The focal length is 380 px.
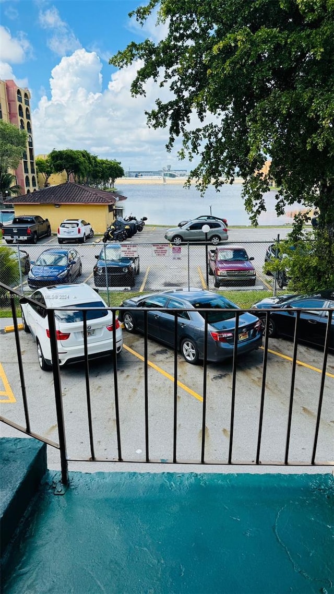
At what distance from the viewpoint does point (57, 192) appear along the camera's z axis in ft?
104

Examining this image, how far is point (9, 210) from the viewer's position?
4312 centimetres

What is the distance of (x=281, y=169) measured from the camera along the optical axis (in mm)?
10398

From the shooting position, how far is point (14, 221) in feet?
87.4

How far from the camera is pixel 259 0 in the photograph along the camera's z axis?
29.8ft

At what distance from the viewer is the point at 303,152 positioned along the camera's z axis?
972 centimetres

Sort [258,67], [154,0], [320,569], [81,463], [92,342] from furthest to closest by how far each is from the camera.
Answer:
[154,0]
[258,67]
[92,342]
[81,463]
[320,569]

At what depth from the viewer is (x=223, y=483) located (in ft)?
7.77

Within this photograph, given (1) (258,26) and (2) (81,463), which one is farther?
(1) (258,26)

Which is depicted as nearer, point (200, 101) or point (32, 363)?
point (32, 363)

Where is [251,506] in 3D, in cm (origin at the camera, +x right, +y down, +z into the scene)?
(48, 119, 219)

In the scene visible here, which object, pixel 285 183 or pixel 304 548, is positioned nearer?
pixel 304 548

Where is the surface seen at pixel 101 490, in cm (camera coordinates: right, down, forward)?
(-39, 115, 227)

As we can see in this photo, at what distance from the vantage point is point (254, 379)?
7.56m

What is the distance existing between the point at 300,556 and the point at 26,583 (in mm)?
1285

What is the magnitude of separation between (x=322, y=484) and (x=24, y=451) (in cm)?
182

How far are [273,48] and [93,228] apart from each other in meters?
23.8

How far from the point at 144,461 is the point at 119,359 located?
6157 millimetres

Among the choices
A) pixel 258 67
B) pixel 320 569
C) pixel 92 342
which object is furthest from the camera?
pixel 258 67

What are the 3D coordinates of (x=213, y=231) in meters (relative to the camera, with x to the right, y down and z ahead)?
(3.13, -4.39, 25.64)

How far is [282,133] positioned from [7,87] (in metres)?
64.4

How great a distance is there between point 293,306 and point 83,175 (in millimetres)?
65482

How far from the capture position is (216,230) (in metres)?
25.7
